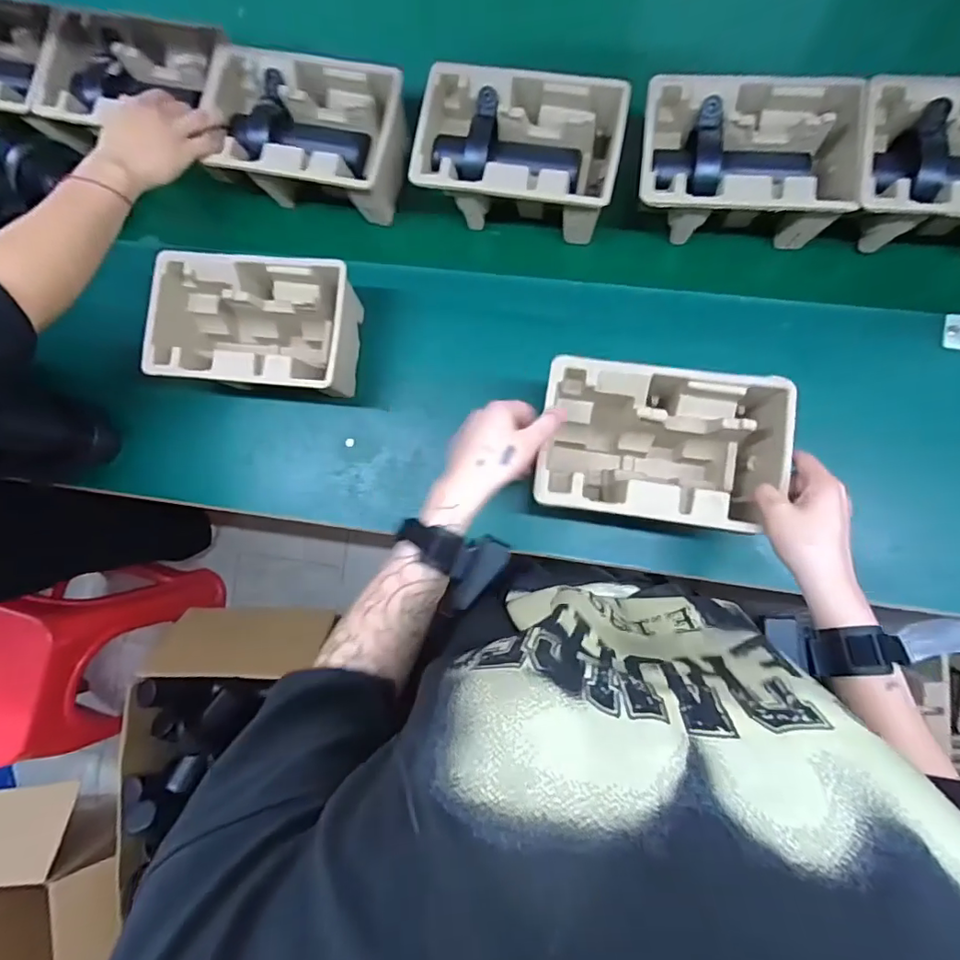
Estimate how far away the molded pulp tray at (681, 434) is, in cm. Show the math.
Edge pixels: (543, 406), (793, 441)
True size ≈ 26.0 cm
Size in the image = √((793 - 543)² + (441 - 406)²) = 252 px
Focal length ≈ 530 px
Depth = focal length · true size / size in the image = 530 · 26.0 / 252 = 54.7 cm
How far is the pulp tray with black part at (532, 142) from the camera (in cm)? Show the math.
Edge pixels: (414, 134), (619, 164)
True size ≈ 24.3 cm
Size in the image = √((619 - 414)² + (164 - 134)²) = 207 px
Depth = focal length · true size / size in the image = 530 · 24.3 / 207 = 62.2 cm
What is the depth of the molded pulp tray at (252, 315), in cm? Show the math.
Edge pixels: (147, 311), (360, 331)
True size ≈ 25.9 cm
Size in the image = √((360 - 147)² + (331 - 311)²) = 214 px
Depth = focal length · true size / size in the image = 530 · 25.9 / 214 = 64.1 cm
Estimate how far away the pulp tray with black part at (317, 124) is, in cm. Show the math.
Edge pixels: (202, 104), (407, 137)
True size ≈ 25.8 cm
Size in the image = √((407 - 202)² + (137 - 104)²) = 208 px
Depth = focal length · true size / size in the image = 530 · 25.8 / 208 = 65.7 cm
